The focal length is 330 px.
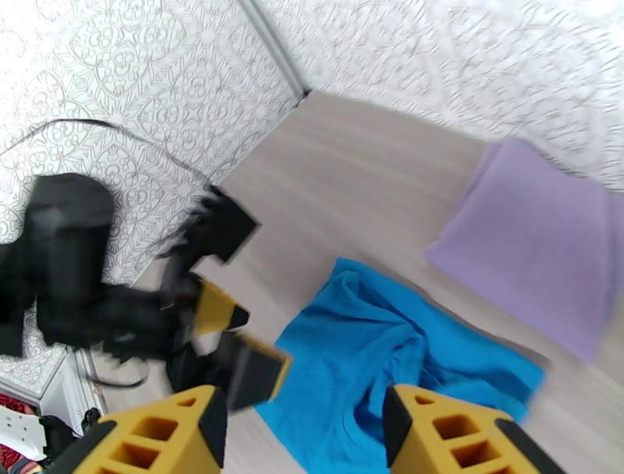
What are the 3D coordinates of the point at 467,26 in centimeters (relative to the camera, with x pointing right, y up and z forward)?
(18.1, 24.5, 27.6)

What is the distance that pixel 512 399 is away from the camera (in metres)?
0.218

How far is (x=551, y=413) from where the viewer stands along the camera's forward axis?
0.660 feet

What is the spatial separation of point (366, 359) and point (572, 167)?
34.9 centimetres

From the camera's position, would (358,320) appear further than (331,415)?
Yes

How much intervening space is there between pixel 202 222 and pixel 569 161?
42.2cm

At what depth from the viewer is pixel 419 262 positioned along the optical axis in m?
0.347

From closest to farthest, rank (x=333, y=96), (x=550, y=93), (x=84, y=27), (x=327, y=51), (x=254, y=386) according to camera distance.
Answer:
1. (x=254, y=386)
2. (x=550, y=93)
3. (x=84, y=27)
4. (x=327, y=51)
5. (x=333, y=96)

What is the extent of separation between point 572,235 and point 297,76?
23.18 inches

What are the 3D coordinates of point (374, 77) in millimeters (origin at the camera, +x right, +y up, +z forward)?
(106, 266, 482)

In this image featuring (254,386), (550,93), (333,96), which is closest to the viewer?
(254,386)

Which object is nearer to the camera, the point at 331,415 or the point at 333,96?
the point at 331,415

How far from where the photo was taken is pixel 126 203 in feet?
1.813

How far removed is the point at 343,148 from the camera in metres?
0.493

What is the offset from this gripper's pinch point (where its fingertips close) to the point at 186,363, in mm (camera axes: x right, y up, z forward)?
(-87, -35, 111)

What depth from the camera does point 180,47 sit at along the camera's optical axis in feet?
1.538

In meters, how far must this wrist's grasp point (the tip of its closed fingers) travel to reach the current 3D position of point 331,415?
0.236

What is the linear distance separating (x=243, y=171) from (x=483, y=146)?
39.8 centimetres

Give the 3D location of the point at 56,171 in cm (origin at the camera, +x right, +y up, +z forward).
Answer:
(-44.3, 12.1, 42.6)

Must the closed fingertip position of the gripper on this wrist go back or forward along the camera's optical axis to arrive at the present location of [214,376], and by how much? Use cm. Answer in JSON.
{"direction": "forward", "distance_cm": 10.8}

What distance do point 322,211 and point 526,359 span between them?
31.5cm

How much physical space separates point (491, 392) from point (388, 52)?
0.450m

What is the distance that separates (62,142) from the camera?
0.412 meters

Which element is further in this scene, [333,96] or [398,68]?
[333,96]

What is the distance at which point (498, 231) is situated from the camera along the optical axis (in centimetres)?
29.5

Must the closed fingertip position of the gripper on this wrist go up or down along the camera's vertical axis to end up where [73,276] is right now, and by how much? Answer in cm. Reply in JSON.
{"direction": "up", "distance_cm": 2.9}

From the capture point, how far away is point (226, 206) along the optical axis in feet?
0.739
